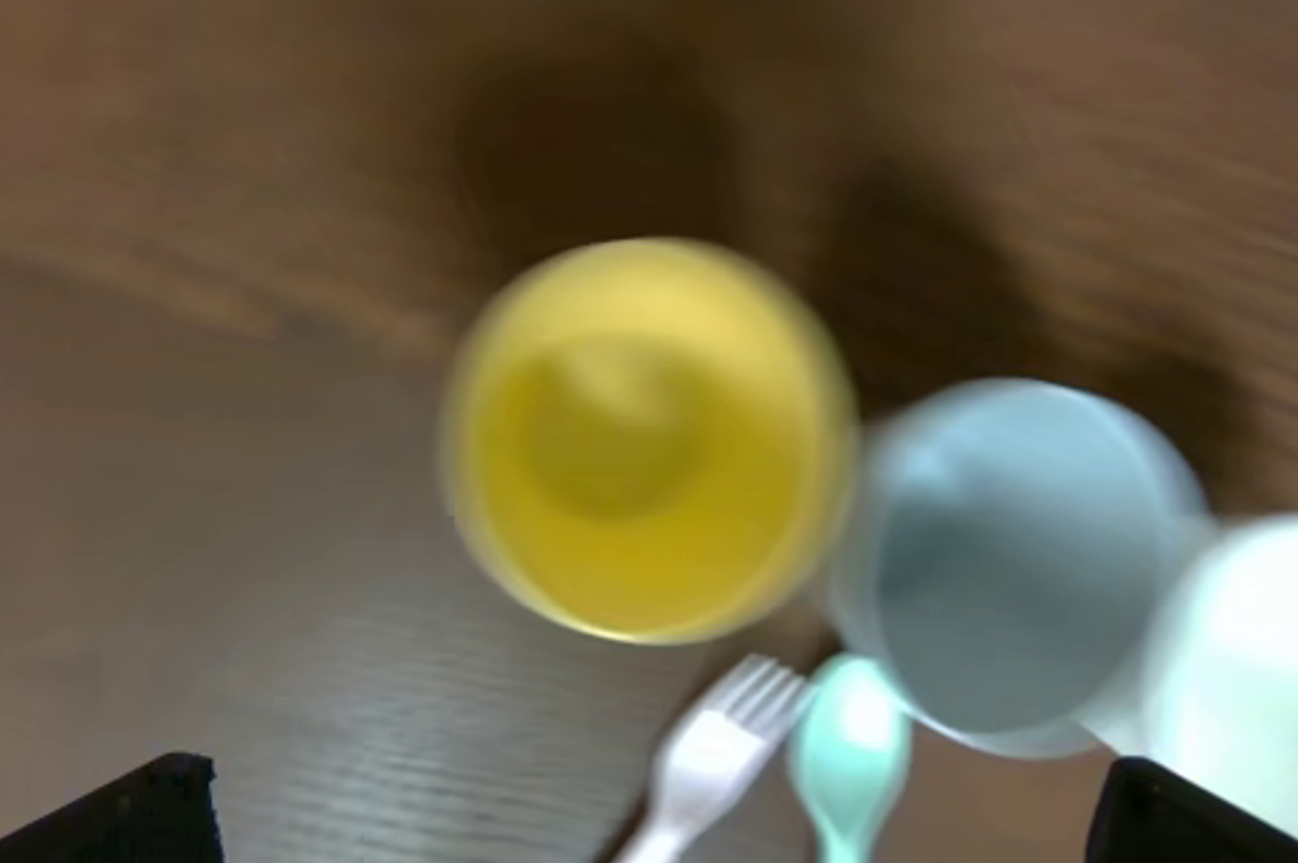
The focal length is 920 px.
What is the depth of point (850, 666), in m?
0.27
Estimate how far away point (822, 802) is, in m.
0.27
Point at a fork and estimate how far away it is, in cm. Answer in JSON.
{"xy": [726, 737], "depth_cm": 26.7}
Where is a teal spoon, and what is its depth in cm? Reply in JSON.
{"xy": [850, 740], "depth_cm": 26.9}
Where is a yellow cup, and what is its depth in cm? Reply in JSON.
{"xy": [650, 401], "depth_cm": 25.2}
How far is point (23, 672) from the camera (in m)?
0.24
